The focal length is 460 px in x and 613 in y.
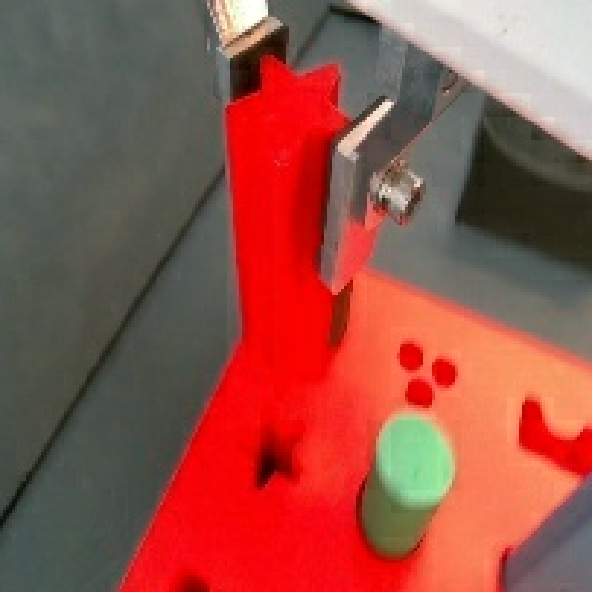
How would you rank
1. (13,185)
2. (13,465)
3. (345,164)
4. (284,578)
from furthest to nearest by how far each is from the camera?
(13,185) → (13,465) → (284,578) → (345,164)

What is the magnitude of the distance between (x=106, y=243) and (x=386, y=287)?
21.0 centimetres

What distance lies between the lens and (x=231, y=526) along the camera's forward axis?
23.0cm

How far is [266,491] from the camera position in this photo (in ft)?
0.786

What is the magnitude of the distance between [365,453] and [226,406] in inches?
3.20

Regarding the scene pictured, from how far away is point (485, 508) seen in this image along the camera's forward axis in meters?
0.238

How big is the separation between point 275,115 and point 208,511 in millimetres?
169

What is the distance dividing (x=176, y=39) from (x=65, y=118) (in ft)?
0.412

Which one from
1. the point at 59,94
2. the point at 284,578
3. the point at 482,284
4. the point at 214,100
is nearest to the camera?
the point at 284,578

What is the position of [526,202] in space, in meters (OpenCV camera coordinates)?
(0.182, -0.055, 0.374)

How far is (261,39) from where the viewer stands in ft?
0.428

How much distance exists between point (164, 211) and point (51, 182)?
0.301ft

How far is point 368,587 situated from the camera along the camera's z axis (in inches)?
8.61

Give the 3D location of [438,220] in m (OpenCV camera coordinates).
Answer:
(0.126, -0.050, 0.413)

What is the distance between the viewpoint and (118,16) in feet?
1.216

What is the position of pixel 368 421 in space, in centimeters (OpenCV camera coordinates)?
(4.1, 5.3, 26.1)

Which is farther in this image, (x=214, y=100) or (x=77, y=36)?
(x=214, y=100)

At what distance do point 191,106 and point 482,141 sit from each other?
248mm

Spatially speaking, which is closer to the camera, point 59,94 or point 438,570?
point 438,570

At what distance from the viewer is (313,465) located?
24.8 centimetres

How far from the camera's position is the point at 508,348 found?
0.287 metres

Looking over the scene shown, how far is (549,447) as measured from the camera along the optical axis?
263mm

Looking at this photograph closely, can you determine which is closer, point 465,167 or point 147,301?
point 147,301
